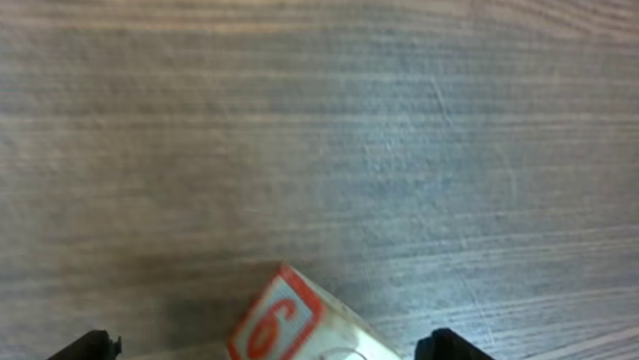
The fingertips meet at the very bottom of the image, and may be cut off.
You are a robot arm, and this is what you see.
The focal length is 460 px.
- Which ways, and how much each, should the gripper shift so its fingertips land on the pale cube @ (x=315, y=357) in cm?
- 1.1 cm right, 0.7 cm down and 0.6 cm forward
